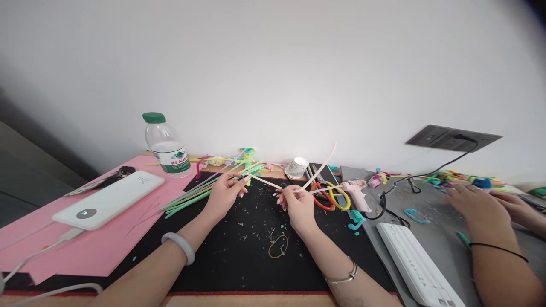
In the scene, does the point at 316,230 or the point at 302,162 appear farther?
the point at 302,162

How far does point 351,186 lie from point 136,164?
644mm

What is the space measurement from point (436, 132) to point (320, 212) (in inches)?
18.25

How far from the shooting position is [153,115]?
255 mm

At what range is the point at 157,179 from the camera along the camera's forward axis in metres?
0.335

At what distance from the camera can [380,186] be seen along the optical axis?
0.470m

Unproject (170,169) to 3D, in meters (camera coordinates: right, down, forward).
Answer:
(-0.259, 0.053, 0.340)

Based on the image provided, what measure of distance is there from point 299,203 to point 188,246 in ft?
0.666

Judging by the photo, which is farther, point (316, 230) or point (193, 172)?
point (193, 172)

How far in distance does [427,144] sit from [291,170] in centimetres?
45.8

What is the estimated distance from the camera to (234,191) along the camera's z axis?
29.0 cm

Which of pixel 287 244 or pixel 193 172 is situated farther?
pixel 193 172

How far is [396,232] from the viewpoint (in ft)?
0.999

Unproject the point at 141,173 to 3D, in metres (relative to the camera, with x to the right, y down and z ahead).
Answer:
(-0.318, 0.064, 0.326)

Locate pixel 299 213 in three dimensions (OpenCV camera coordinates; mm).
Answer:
(51, 154, 263)

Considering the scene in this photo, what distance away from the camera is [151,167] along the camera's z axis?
1.283 feet

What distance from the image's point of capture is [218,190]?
0.280 metres

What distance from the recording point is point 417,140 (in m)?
0.429

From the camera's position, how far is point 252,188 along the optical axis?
0.390 metres

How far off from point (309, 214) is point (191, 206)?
26.9 centimetres

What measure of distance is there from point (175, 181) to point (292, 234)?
0.342 metres
